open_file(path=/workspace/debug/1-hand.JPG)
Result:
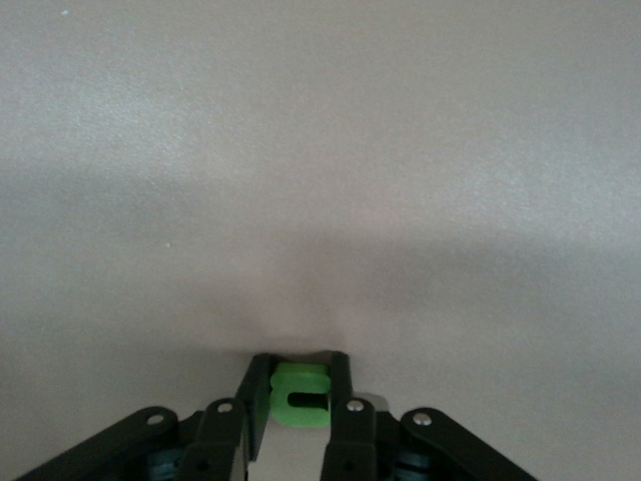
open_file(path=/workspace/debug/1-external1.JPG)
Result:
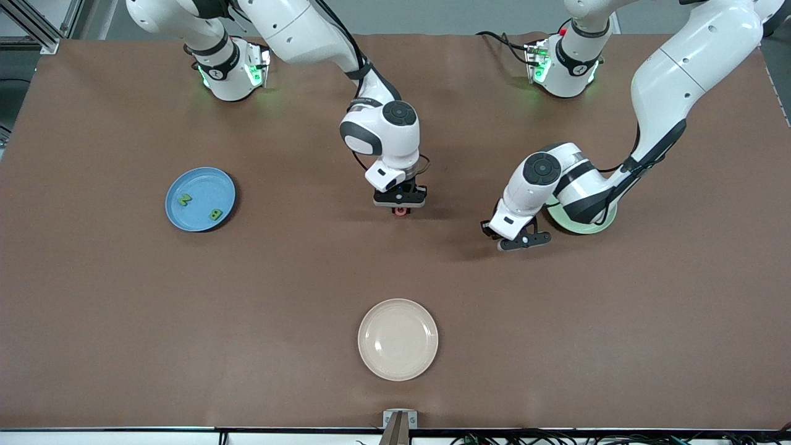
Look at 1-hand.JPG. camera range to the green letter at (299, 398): 15.2 centimetres.
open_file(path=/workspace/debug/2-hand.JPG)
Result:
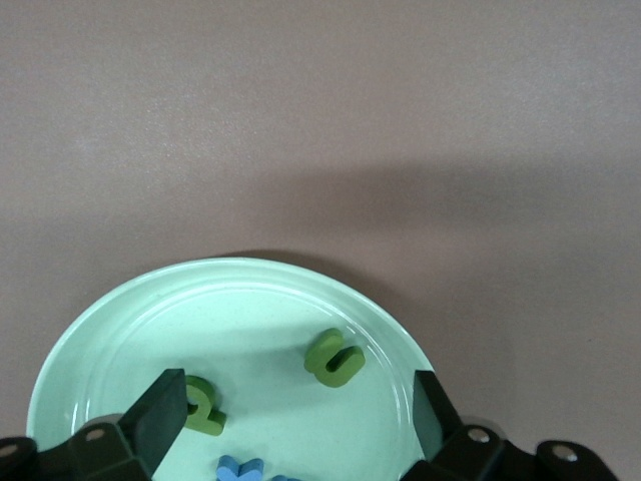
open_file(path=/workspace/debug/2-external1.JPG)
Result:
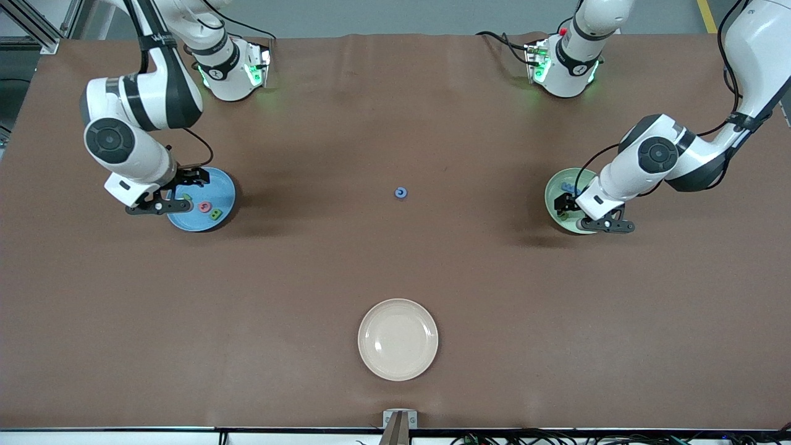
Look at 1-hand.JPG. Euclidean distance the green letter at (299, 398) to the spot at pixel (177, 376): 5.1 centimetres.
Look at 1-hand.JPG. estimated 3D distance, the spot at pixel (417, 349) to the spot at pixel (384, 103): 9.8 centimetres.
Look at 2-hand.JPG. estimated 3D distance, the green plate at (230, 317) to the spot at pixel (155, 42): 13.0 centimetres.
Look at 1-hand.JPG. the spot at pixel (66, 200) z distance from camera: 15.0 centimetres.
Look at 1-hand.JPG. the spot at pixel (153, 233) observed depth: 15.2 centimetres.
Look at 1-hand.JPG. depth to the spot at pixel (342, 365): 15.0 centimetres.
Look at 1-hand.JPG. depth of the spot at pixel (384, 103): 14.7 centimetres.
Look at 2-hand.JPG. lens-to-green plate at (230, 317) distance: 19.1 centimetres.
